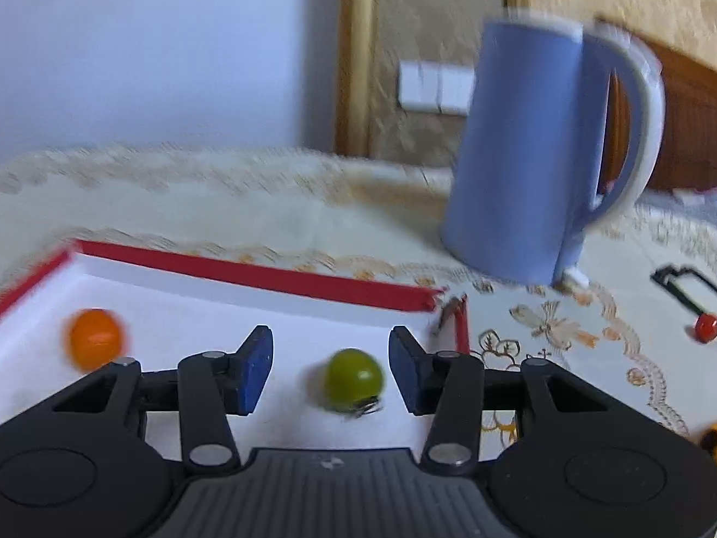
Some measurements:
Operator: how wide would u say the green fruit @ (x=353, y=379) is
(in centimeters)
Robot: 3.5 centimeters, roughly.
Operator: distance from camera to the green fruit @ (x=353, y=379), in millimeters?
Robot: It's about 204 millimeters away.
